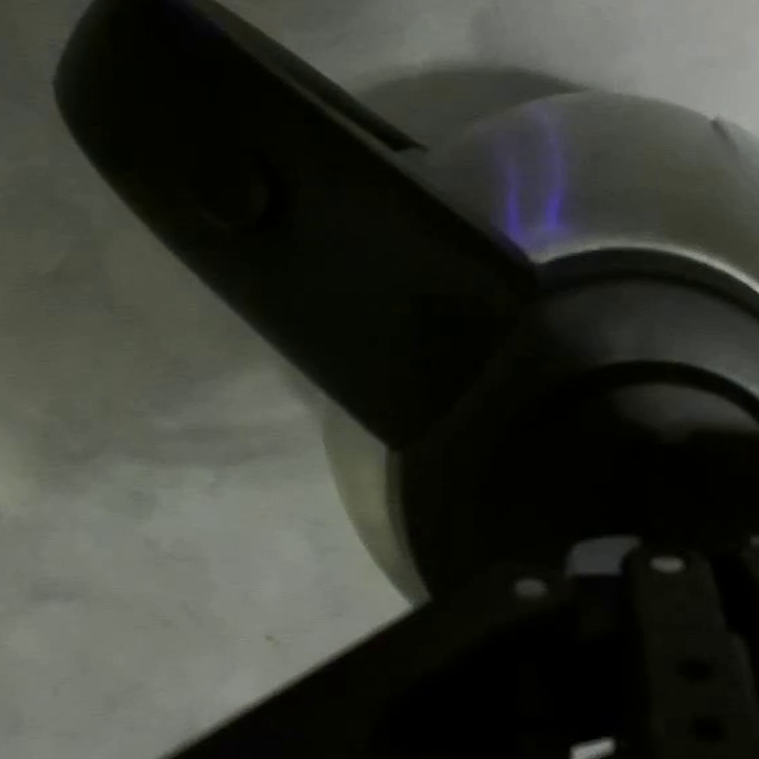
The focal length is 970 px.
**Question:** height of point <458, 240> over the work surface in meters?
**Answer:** 0.223m.

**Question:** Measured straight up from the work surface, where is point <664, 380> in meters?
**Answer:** 0.229m.

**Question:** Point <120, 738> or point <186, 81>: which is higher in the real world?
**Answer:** Point <186, 81>.

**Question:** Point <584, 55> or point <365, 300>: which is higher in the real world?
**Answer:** Point <365, 300>.

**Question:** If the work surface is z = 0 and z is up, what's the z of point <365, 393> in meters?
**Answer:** 0.224m.

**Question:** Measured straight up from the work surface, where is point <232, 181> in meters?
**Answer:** 0.222m.

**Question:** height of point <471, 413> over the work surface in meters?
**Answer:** 0.228m.

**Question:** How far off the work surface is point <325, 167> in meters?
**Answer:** 0.222m.

